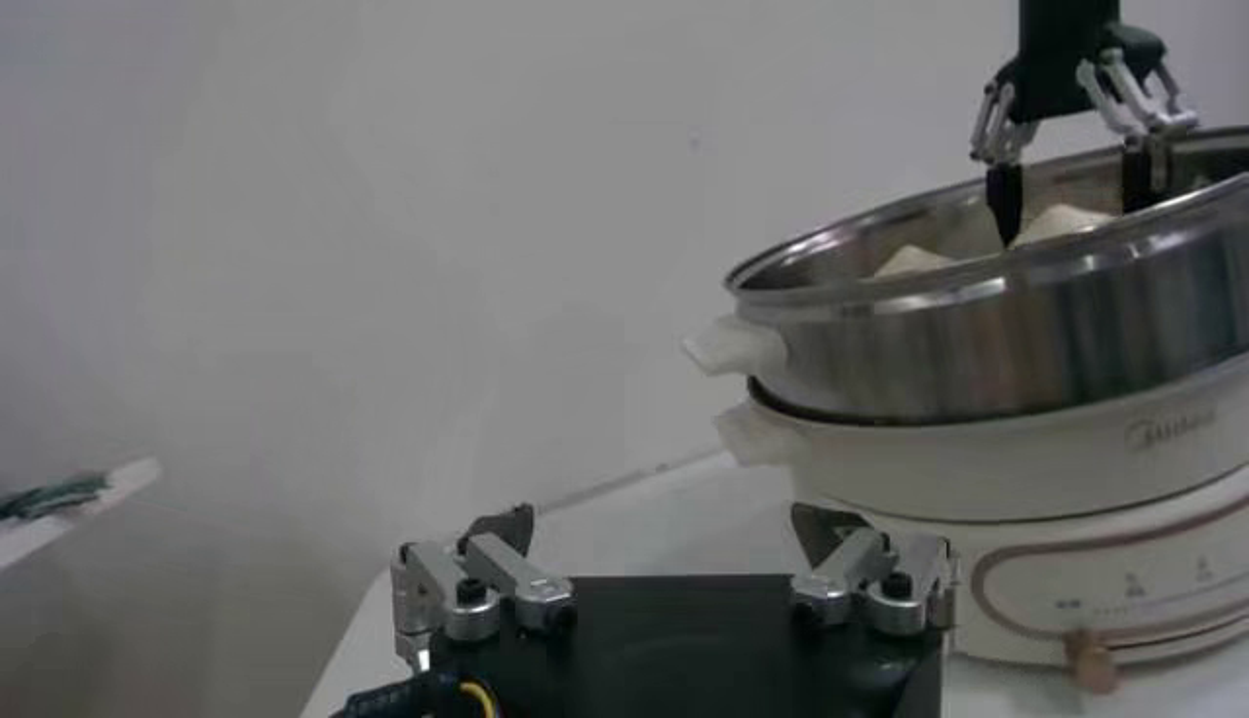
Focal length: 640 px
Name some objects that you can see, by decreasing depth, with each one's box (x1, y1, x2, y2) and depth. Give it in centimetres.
stainless steel steamer pot: [691, 129, 1249, 425]; 28.2 cm
white electric cooker: [685, 131, 1249, 689]; 26.8 cm

